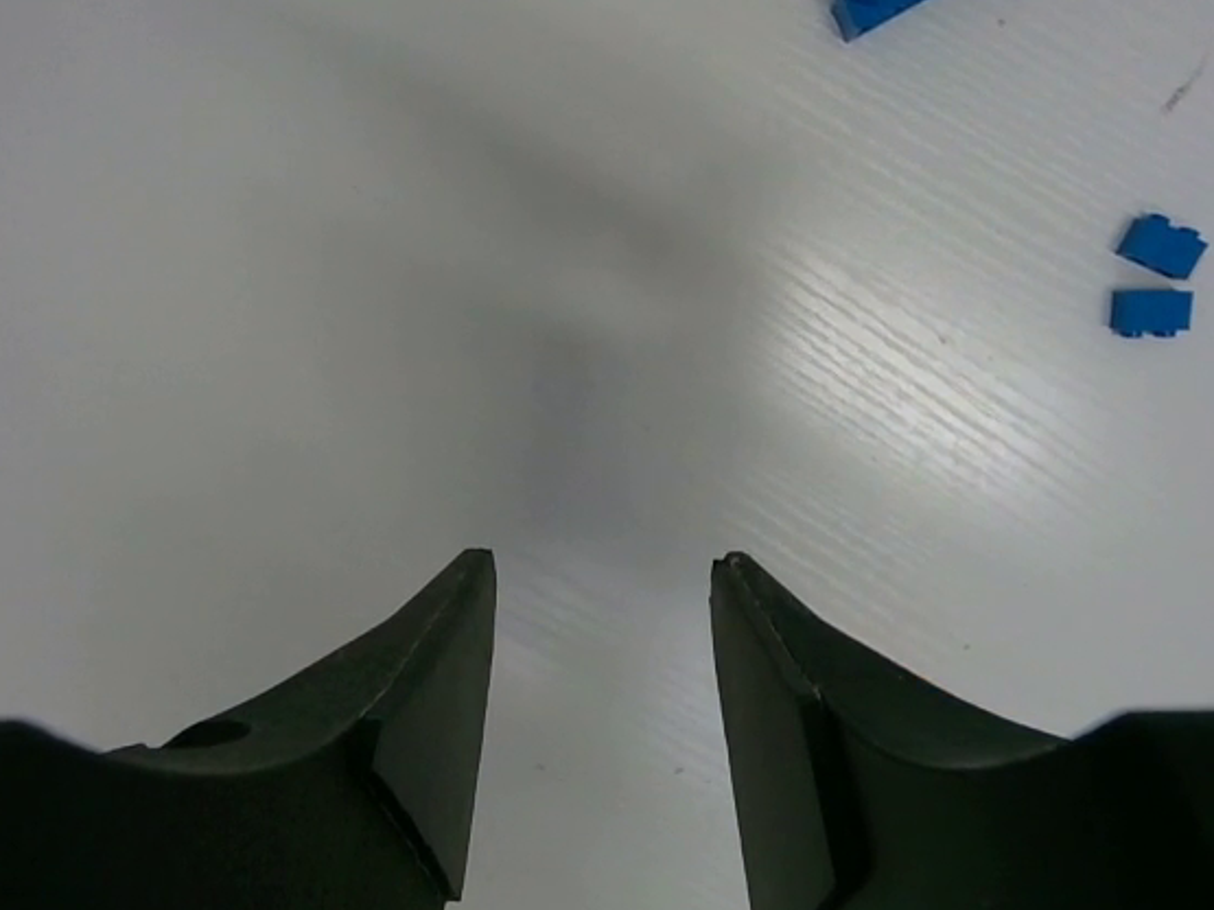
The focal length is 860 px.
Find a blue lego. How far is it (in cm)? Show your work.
Location: (1162, 246)
Edges: (1129, 228), (1198, 262)
Span in pixels = sqrt((1198 - 1129)^2 + (262 - 228)^2) = 77 px
Physical span ≈ 1.8 cm
Distance = focal length * physical span / span in pixels = 860 * 1.8 / 77 = 20.1 cm
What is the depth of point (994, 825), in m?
0.05
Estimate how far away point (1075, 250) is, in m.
0.21
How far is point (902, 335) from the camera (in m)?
0.22
